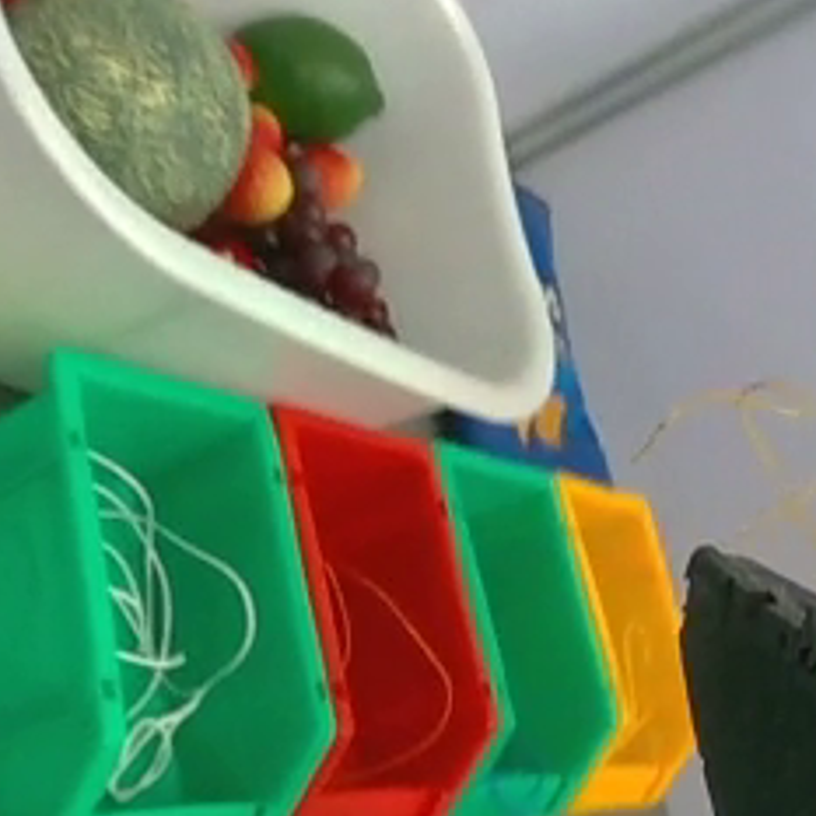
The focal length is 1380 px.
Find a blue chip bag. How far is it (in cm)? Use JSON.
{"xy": [576, 446], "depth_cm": 94.0}
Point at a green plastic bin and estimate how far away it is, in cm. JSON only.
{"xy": [54, 688], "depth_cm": 46.1}
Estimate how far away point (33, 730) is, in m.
0.462
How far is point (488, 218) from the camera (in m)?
0.691
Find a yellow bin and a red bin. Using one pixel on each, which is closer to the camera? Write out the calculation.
Yellow bin: pixel (614, 530), depth ≈ 83.9 cm
Red bin: pixel (415, 698), depth ≈ 62.8 cm
Depths: 62.8 < 83.9
Answer: red bin
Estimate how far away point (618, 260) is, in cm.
106.5
